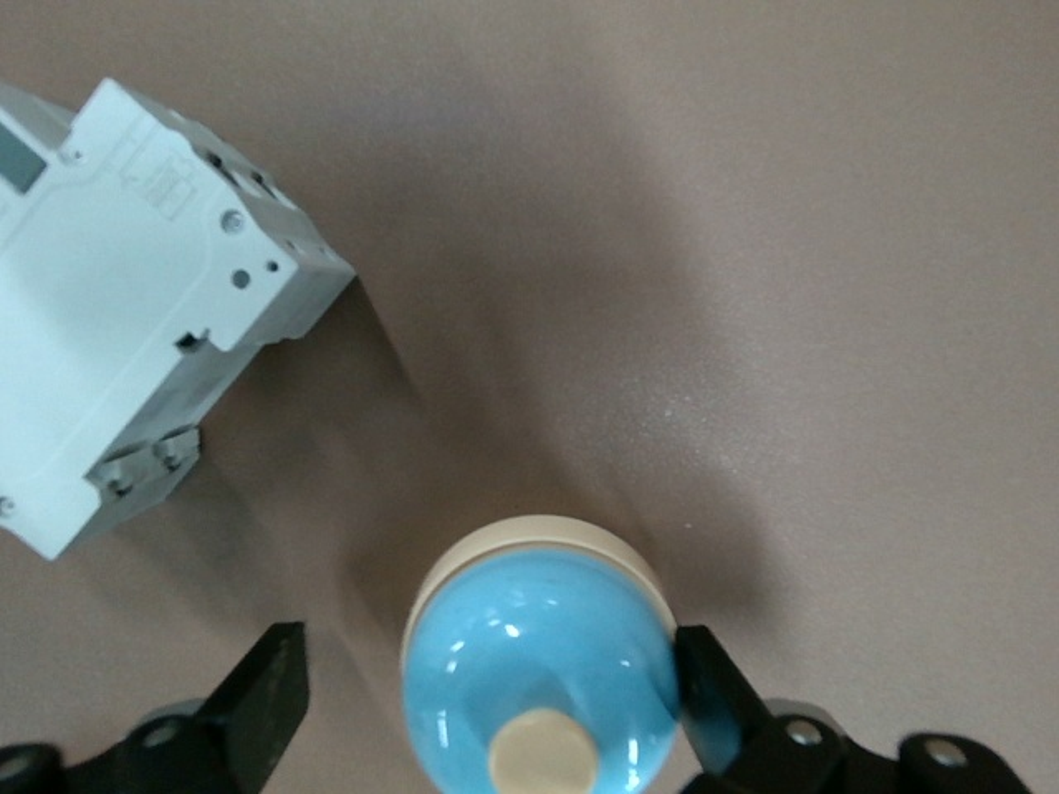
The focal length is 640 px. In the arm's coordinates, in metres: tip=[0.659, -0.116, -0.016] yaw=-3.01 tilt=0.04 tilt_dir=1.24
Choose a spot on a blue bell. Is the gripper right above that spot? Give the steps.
Blue bell: pixel (538, 662)
Spot straight below the gripper: (491, 632)
Gap right in the picture ≈ 0.013 m
Gap up in the picture ≈ 0.019 m, ignoring height (the point only appears below the landing spot because of the viewpoint)
Picture right, in the arm's axes = (cos(yaw), sin(yaw)) = (cos(-3.01), sin(-3.01)) = (-0.991, -0.131)
Picture up, in the arm's axes = (-sin(yaw), cos(yaw)) = (0.131, -0.991)
Move = gap right · picture right + gap up · picture up = 0.013 · (-0.991, -0.131) + 0.019 · (0.131, -0.991) = (-0.010, -0.021) m
Goal = tip + move = (0.659, -0.116) + (-0.010, -0.021) = (0.649, -0.137) m
Distance to move = √((-0.010)² + (-0.021)²) = 0.023 m
Lined up (within 0.02 m)? 0.023 ≥ 0.02, so no
